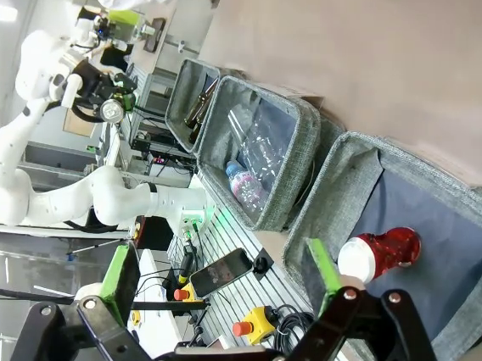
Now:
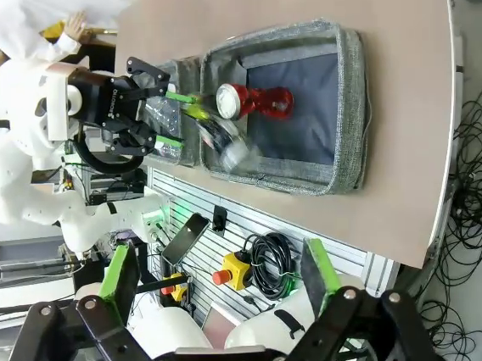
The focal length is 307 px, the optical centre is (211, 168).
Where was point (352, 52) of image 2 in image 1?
out of view
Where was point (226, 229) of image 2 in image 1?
[266, 276]
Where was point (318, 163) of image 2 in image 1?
hidden
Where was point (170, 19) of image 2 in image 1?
[297, 24]
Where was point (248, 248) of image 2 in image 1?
[281, 311]
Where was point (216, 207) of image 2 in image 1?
[264, 250]
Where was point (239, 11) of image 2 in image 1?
[401, 79]
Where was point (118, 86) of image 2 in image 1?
moved
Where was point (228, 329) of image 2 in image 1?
out of view
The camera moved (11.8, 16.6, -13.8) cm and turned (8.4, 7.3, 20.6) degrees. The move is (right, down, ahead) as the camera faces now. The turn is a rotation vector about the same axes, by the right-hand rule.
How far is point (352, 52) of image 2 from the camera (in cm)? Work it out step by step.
In image 1: out of view, so can't triangulate
Depth ≈ 32.6 cm
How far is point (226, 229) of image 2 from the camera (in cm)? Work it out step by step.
In image 1: (266, 276)
Lens distortion: too large to triangulate
Depth ≈ 88.3 cm
